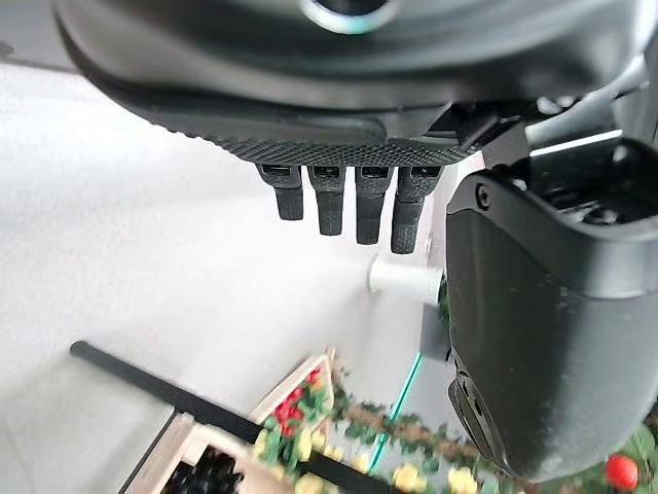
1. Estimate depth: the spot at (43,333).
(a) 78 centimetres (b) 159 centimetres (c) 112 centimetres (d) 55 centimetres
(d)
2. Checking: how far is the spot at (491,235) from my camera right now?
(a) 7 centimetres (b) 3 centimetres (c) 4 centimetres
(a)
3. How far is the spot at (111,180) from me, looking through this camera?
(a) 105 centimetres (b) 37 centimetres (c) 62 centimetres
(c)
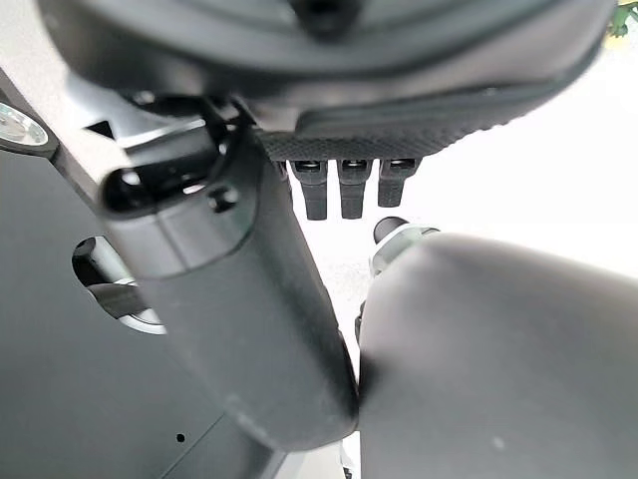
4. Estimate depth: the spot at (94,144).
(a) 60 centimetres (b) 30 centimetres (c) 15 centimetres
(a)
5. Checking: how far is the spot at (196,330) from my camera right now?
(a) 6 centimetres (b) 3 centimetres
(a)
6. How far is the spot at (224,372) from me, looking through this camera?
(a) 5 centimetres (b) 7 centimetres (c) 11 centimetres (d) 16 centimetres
(b)
